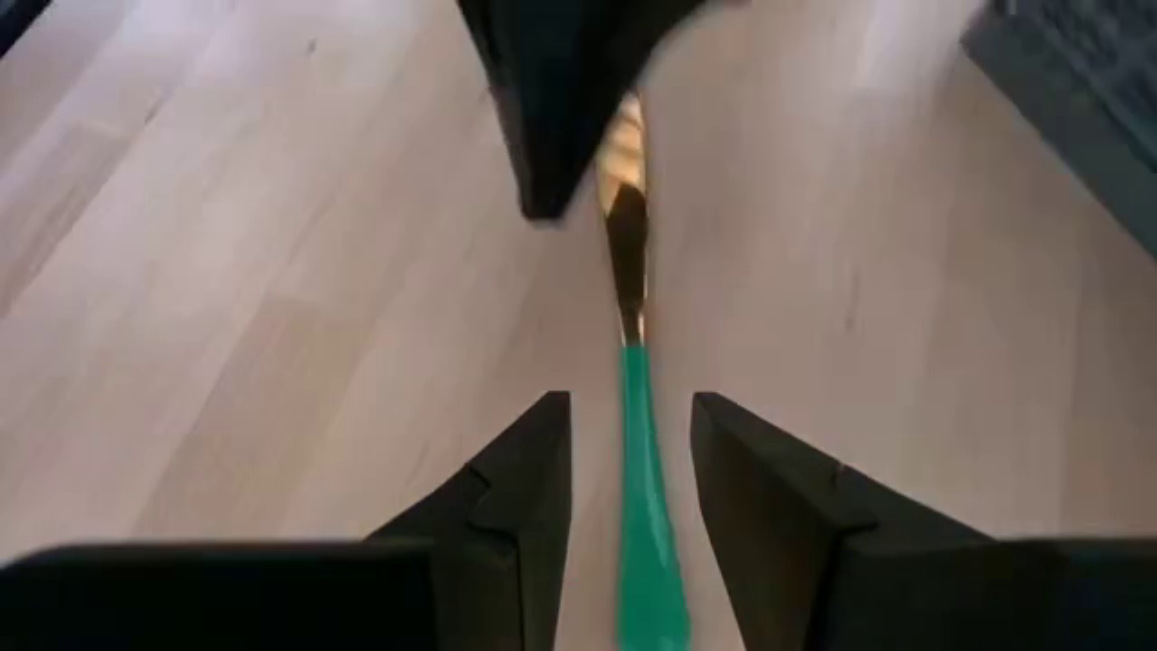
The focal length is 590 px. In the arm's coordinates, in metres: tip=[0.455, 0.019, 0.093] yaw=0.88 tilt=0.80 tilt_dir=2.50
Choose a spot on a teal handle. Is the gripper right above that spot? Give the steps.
Teal handle: pixel (637, 489)
Going straight down, the gripper lands at: (621, 496)
Error right in the image ≈ 0.006 m
Error up in the image ≈ 0.002 m
Image right, in the arm's axes = (cos(yaw), sin(yaw)) = (cos(0.88), sin(0.88)) = (0.637, 0.771)
Image up, in the arm's axes = (-sin(yaw), cos(yaw)) = (-0.771, 0.637)
Move = error right · image right + error up · image up = 0.006 · (0.637, 0.771) + 0.002 · (-0.771, 0.637) = (0.002, 0.006) m
New position = tip + move = (0.455, 0.019) + (0.002, 0.006) = (0.457, 0.025) m
Distance to move = √(0.002² + 0.006²) = 0.006 m
Lined up (within 0.02 m)? 0.006 < 0.02, so yes
